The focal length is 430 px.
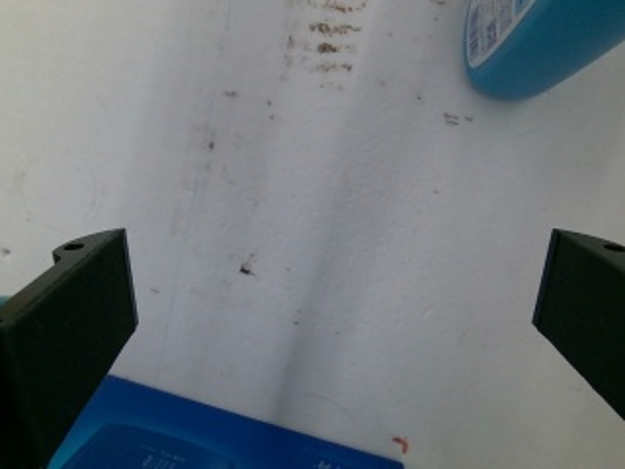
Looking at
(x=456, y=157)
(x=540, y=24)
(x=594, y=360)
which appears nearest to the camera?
(x=594, y=360)

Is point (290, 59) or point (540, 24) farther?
point (290, 59)

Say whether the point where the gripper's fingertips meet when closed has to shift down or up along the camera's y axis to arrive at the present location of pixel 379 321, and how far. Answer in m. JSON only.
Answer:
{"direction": "down", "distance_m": 0.042}

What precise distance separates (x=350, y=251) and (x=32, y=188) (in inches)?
7.87

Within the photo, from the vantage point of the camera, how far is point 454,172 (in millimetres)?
239

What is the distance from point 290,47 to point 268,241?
4.41 inches

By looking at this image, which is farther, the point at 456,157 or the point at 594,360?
the point at 456,157

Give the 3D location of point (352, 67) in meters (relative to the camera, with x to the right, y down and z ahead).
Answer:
(0.022, -0.095, 0.241)

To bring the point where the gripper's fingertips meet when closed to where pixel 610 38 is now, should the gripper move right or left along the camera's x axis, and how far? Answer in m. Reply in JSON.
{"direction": "right", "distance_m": 0.103}

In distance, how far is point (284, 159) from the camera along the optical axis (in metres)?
0.245

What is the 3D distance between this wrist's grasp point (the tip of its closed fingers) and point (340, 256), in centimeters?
13.2

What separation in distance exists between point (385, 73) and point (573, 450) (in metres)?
0.236

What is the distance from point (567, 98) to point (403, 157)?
9.3cm

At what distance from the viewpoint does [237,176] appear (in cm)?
24.7

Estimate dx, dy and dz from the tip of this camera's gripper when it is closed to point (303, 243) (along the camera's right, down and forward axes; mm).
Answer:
(-11, -2, 132)

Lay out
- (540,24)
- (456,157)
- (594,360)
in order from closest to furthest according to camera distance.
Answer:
(594,360) < (540,24) < (456,157)

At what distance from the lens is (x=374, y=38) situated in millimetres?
239

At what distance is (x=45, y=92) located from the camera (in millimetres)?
253

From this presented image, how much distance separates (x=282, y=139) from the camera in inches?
9.63

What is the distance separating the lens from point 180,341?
0.253m

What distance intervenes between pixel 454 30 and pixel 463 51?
0.013 meters

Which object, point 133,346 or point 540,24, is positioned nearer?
point 540,24

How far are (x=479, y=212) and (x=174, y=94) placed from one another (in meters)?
0.188

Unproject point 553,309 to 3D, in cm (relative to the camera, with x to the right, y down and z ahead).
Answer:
(5.5, 1.7, 9.8)

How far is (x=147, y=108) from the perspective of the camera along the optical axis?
249 millimetres

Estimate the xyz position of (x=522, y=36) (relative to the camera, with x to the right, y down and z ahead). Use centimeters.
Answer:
(8.5, -8.1, 17.5)

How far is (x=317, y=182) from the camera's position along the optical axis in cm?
24.4
